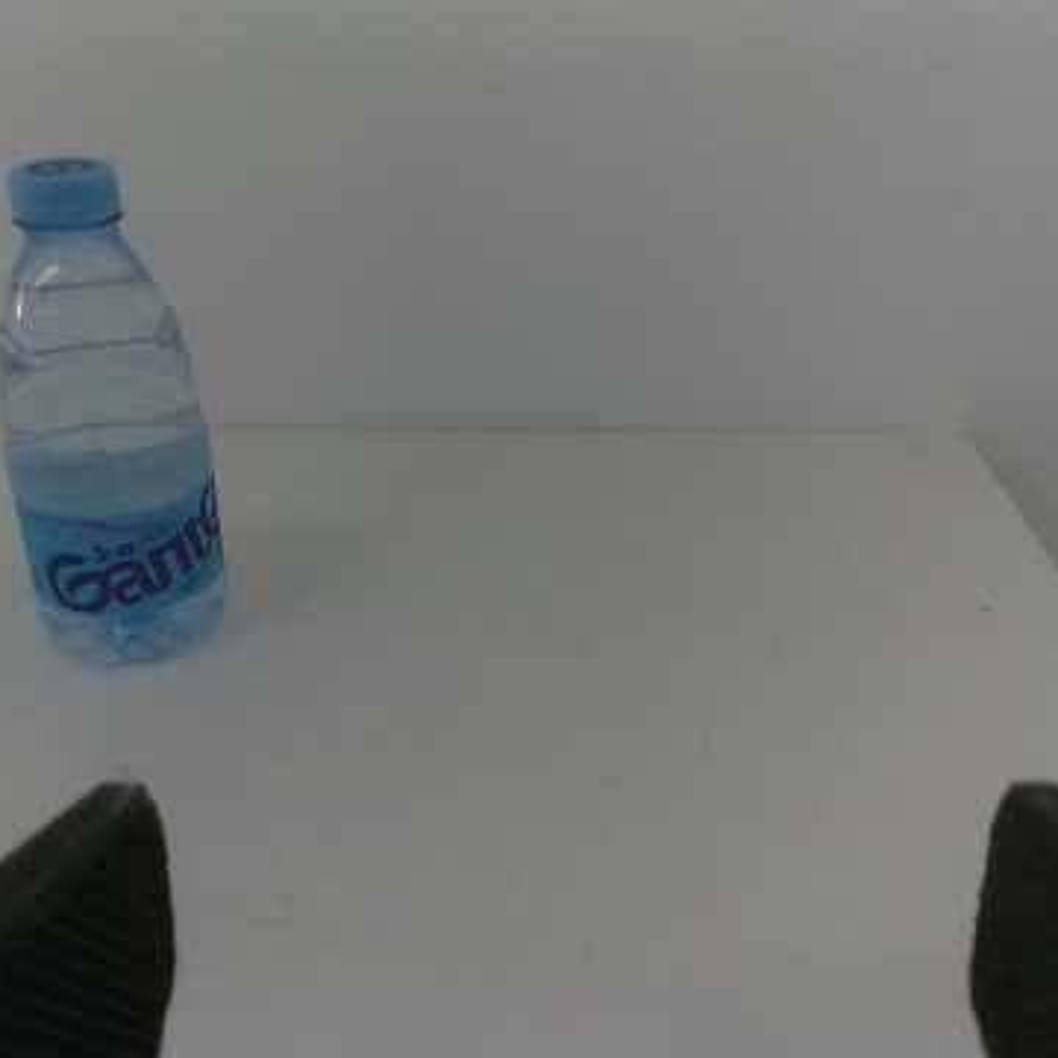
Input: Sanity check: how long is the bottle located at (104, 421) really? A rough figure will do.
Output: It comes to about 17 centimetres.
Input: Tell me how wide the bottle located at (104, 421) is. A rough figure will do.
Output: The bottle located at (104, 421): about 6 centimetres.
